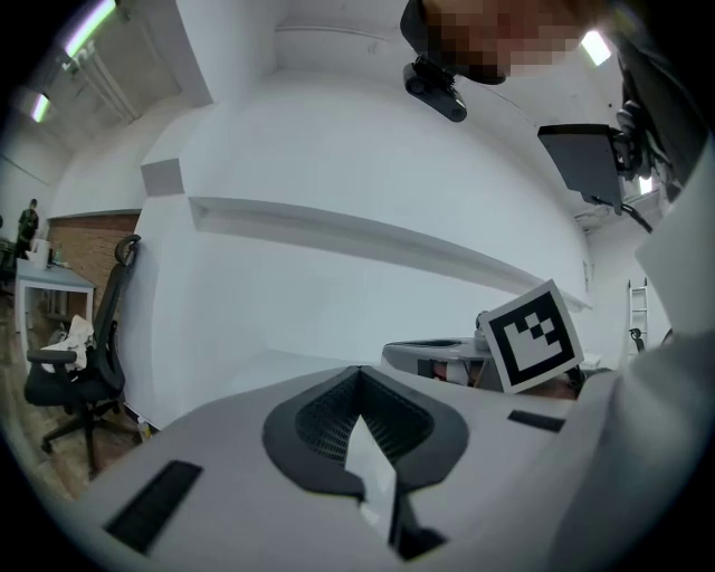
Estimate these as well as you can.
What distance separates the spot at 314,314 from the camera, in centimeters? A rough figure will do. 87 cm
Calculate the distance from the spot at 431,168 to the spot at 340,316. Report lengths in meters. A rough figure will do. 1.10 m
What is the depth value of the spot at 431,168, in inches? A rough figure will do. 36 in
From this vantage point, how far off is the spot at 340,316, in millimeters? 892 mm
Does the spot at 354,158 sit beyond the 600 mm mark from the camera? yes
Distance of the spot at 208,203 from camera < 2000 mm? yes
